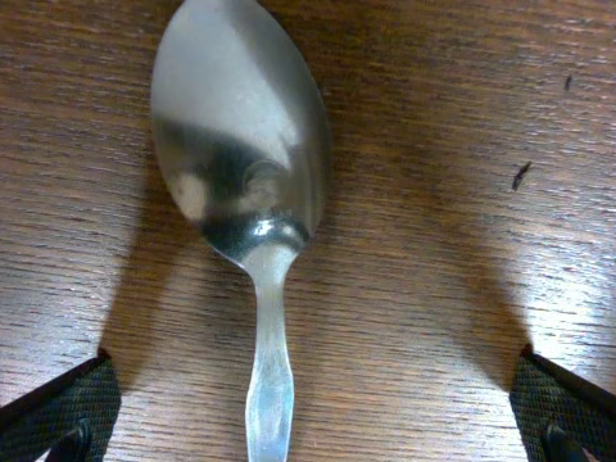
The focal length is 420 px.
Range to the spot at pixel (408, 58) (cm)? 6.7cm.
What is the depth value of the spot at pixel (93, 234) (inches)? 3.2in.
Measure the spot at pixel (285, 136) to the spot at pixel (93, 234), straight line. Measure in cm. 4.4cm.
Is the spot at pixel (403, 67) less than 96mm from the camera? Yes.
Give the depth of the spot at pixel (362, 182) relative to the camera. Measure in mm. 76mm.
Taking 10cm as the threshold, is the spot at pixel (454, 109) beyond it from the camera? No.
